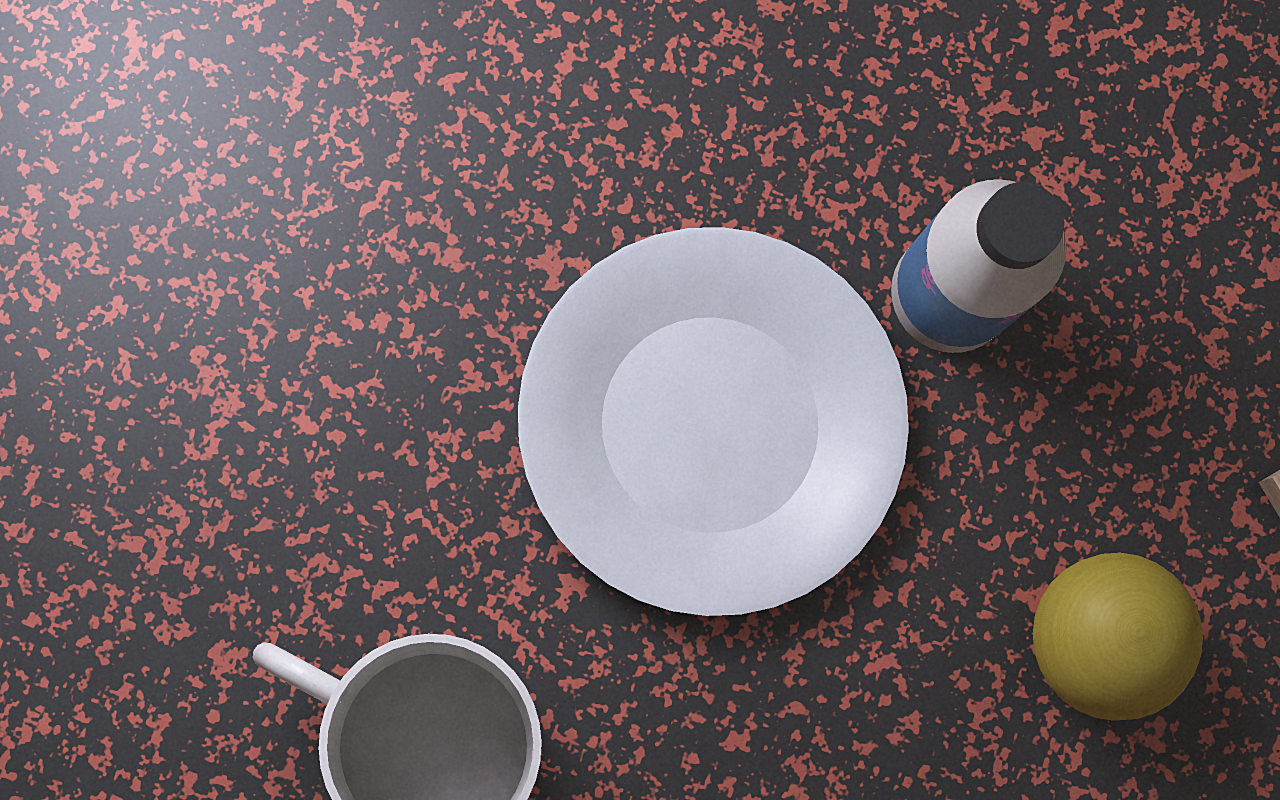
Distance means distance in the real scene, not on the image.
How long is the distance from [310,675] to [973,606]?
11.06 inches

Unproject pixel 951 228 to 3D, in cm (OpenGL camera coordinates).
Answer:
(11.8, 6.5, -92.5)

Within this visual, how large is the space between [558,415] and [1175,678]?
10.46 inches

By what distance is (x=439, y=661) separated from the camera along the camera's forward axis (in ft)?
3.233

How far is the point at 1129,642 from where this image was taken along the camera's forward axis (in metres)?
0.944

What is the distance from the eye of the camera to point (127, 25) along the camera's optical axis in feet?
3.345

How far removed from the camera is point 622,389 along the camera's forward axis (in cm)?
100.7

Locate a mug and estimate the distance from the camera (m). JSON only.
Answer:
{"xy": [420, 722], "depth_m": 0.981}

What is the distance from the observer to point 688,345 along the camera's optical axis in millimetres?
1012

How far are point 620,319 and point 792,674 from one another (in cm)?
16.1

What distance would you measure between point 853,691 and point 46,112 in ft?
1.343

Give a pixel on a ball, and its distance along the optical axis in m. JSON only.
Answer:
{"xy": [1117, 636], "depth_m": 0.944}

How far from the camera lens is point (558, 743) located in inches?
38.90

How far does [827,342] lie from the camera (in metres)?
1.009

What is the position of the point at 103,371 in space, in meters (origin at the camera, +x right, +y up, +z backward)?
(-0.219, 0.012, -0.997)

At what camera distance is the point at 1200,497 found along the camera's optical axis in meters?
1.022
